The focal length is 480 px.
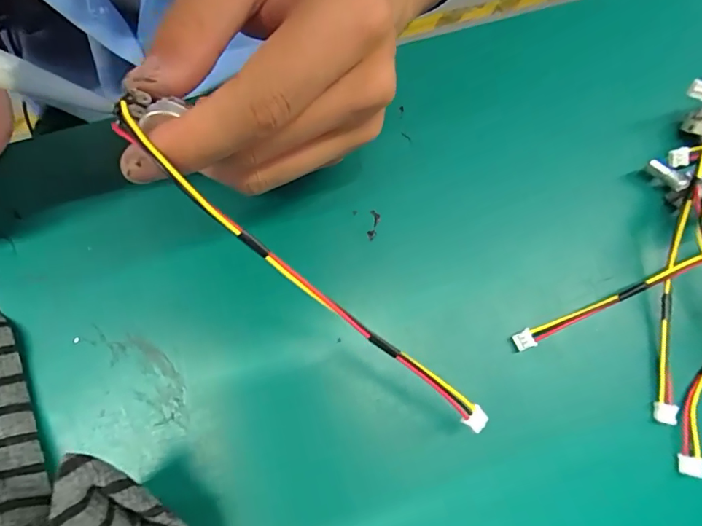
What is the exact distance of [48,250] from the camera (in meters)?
0.20

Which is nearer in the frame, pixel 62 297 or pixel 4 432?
pixel 4 432

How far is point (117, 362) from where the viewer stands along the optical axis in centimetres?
18.4

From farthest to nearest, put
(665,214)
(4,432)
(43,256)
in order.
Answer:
(665,214) > (43,256) > (4,432)

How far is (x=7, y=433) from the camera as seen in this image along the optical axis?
0.536ft

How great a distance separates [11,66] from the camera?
123 millimetres

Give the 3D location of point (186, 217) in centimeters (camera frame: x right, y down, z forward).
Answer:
(-7.7, -2.1, 21.9)

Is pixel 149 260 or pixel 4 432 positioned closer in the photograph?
pixel 4 432

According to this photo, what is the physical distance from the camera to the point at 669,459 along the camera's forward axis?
0.19m

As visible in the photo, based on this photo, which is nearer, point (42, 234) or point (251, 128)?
point (251, 128)

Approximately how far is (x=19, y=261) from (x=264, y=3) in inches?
5.75

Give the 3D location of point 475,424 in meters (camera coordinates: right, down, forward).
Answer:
(0.041, 0.053, 0.160)

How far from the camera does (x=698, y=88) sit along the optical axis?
0.21 m

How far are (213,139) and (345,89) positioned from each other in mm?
47

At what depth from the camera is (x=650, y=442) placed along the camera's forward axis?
191mm

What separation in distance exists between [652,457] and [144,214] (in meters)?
0.23

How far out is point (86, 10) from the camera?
260 mm

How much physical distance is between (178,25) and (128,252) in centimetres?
11.1

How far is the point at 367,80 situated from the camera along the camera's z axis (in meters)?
0.15

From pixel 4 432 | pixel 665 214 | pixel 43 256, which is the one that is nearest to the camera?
pixel 4 432

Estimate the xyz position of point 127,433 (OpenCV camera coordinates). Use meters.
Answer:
(-0.085, 0.064, 0.177)

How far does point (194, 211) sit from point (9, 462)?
119 millimetres
